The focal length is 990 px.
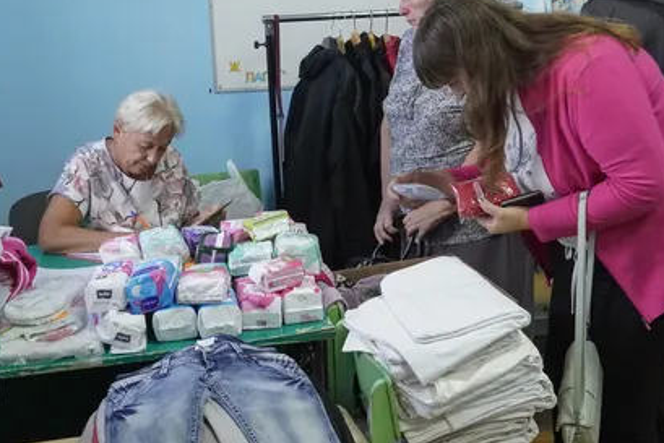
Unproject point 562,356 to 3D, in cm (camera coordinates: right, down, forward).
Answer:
(55, 32, 235)

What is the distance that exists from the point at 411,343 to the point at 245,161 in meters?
2.16

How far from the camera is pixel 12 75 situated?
364 cm

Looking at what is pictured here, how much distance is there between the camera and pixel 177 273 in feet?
6.94

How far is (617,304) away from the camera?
2113 mm

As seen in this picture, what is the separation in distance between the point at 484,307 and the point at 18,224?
1.90 m

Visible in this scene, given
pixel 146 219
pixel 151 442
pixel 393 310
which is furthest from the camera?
pixel 146 219

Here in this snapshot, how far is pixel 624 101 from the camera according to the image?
6.19 feet

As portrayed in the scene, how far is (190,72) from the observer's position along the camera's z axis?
12.4ft

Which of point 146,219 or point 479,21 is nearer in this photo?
point 479,21

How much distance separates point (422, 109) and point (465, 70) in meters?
0.76

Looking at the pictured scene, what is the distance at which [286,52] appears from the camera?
12.5ft

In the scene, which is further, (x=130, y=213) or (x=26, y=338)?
(x=130, y=213)

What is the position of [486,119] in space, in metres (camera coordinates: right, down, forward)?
(0.30, -0.20, 1.95)

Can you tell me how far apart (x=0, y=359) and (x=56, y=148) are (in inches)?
75.6

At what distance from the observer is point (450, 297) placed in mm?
2008

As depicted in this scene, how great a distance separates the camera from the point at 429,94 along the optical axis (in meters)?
2.67

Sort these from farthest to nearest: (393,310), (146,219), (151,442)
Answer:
(146,219)
(393,310)
(151,442)

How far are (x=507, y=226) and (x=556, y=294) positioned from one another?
30cm

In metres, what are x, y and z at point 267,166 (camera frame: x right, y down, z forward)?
(-0.26, -0.22, 3.95)

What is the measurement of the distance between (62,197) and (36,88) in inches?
39.8

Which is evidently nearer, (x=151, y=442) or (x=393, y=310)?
(x=151, y=442)

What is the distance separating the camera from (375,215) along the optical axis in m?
3.53
